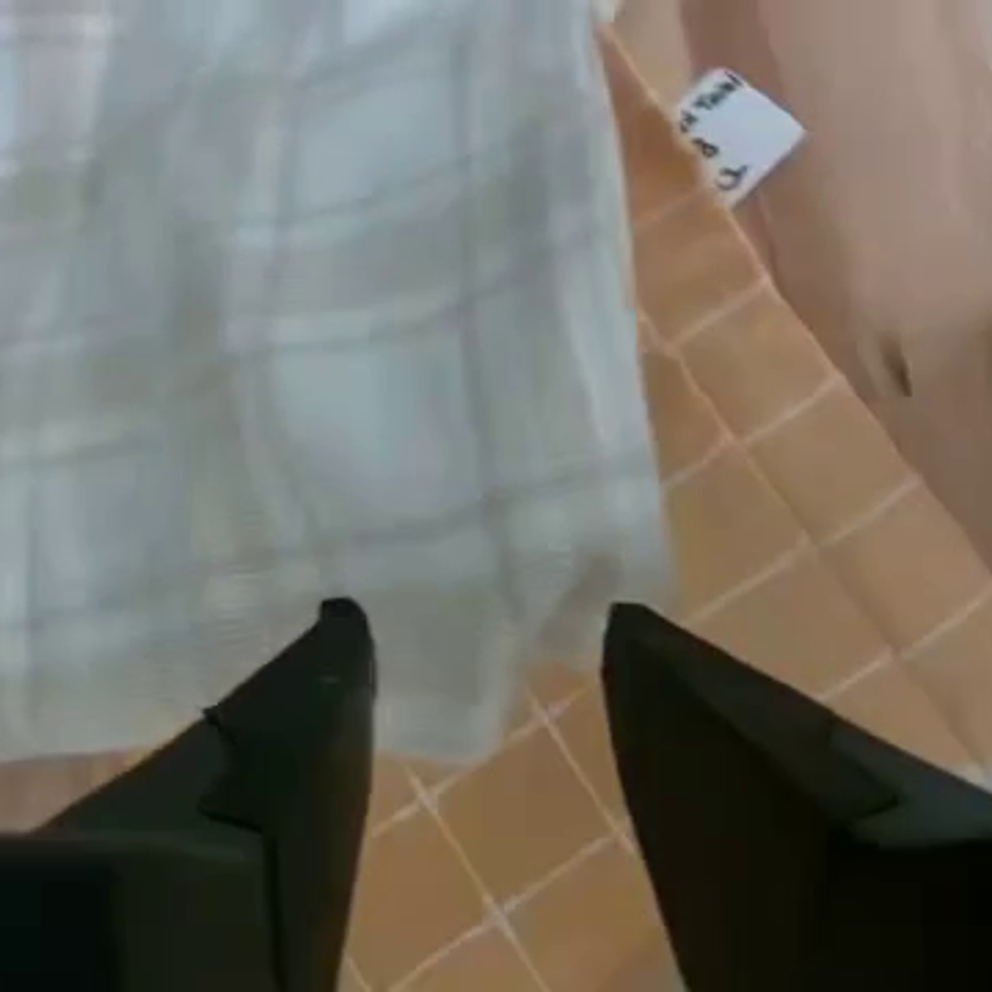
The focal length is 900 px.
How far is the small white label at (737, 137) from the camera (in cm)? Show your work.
True span: about 3.5 cm
Edges: (690, 90), (770, 170)
Apparent span = sqrt((770 - 690)^2 + (170 - 90)^2) = 113 px
Distance from the camera = focal length * true span / apparent span = 900 * 3.5 / 113 = 27.9 cm
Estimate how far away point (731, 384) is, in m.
0.24
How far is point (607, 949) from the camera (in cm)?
21.2
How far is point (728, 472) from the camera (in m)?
0.23
